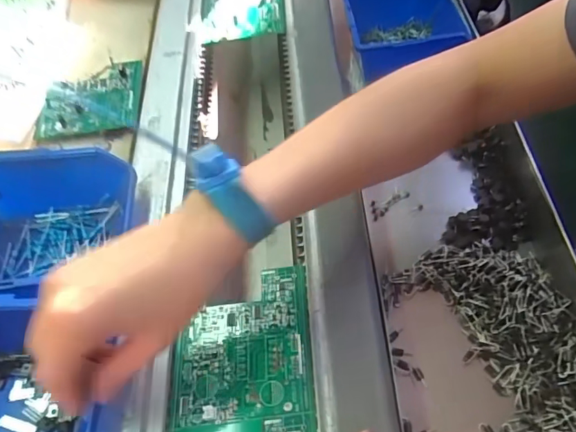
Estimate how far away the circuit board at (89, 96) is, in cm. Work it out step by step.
Edge pixels: (39, 114), (141, 100)
Real size ≈ 10.3 cm
Size in the image = sqrt((141 - 39)^2 + (114 - 100)^2) = 103 px
Focal length ≈ 460 px
Depth = focal length * real size / size in the image = 460 * 10.3 / 103 = 46.0 cm
